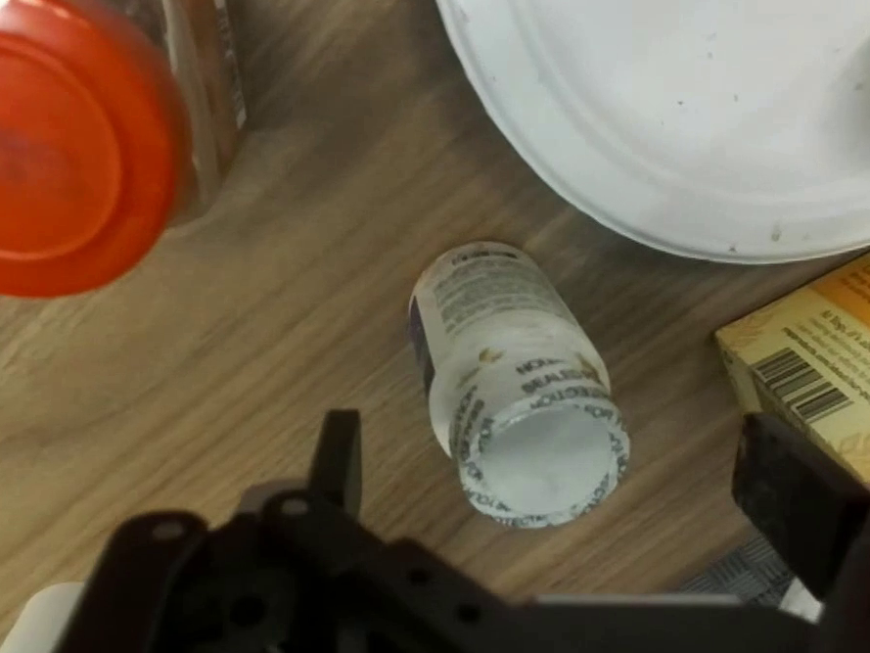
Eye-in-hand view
**Question:** At what distance from the camera does the small white sealed bottle appear, in cm? Answer in JSON.
**Answer:** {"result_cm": 16.7}

**Question:** How wide do my fingers need to spread to hold the small white sealed bottle, in cm? Answer in JSON.
**Answer:** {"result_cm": 4.4}

